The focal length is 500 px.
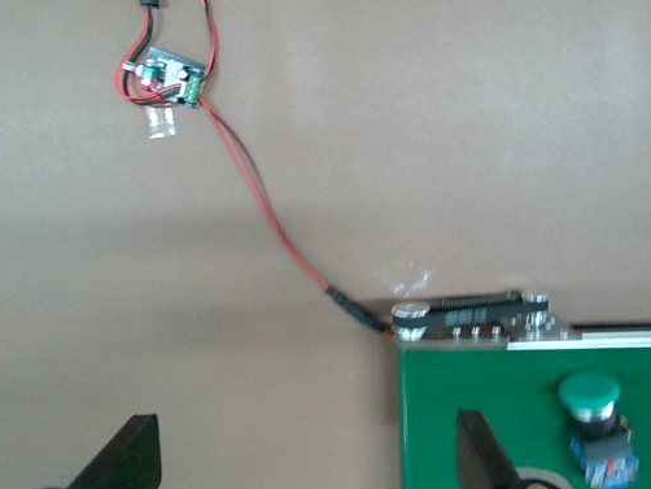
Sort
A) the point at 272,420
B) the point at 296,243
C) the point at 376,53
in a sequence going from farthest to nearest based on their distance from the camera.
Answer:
the point at 272,420 > the point at 296,243 > the point at 376,53

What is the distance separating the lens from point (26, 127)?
0.43m

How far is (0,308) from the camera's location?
0.46 meters

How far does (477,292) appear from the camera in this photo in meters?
0.42

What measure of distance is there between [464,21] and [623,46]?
125mm

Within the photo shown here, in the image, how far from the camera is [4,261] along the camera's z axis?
1.489 feet

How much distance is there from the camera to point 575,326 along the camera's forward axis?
42.0 centimetres

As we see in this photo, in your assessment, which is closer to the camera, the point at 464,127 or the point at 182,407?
the point at 464,127

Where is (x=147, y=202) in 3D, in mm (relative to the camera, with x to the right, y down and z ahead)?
(-152, -36, 434)

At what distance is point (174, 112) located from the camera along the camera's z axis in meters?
0.42

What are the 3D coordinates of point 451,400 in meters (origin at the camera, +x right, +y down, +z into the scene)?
(0.094, 0.115, 0.370)

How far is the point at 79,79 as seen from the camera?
419 millimetres

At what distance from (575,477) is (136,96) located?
1.485ft

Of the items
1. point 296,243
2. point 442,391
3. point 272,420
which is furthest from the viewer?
point 272,420

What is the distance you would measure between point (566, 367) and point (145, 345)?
0.35m

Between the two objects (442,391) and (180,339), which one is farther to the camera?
(180,339)

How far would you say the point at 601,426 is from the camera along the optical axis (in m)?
0.35

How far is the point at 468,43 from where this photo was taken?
1.275ft

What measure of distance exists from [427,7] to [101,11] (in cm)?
26.2

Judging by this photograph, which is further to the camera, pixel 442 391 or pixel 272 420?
pixel 272 420

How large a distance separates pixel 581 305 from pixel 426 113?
0.682ft

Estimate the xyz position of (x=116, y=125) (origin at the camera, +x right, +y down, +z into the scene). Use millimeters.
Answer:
(-175, -100, 424)

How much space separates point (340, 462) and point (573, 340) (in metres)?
0.23
